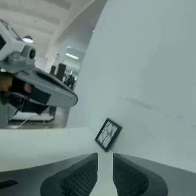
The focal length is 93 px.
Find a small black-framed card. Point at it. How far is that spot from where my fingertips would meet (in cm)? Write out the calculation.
Where the fingertips would meet: pixel (100, 152), depth ≈ 10.7 cm
Small black-framed card: pixel (108, 134), depth ≈ 47.6 cm
Ahead = object depth − fingertip depth = 47.6 − 10.7 = 36.9 cm
Right of the fingertips ≈ 1.5 cm
Down from the fingertips ≈ 8.4 cm
Distance = √(ahead² + right² + down²) = √(36.9² + 1.5² + 8.4²) = 37.9 cm
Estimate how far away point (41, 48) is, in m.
3.62
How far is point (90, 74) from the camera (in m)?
0.71
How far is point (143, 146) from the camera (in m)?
0.36
